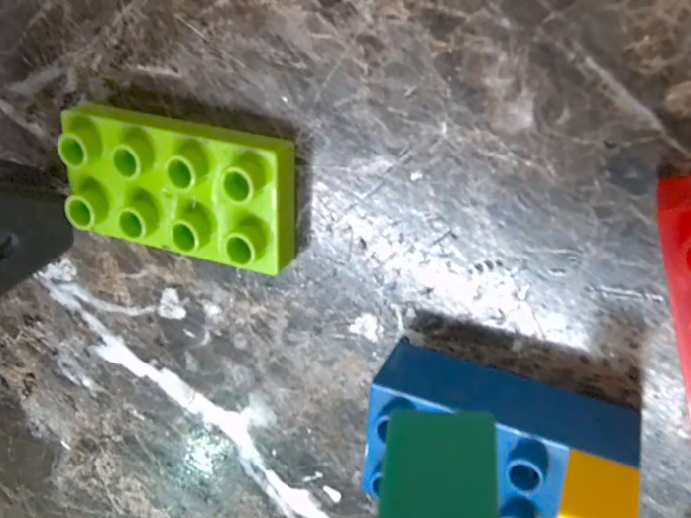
For the lime brick seen at (186, 188), the width is 3.2 cm.
The lime brick seen at (186, 188) has a depth from the camera of 16.6 cm.
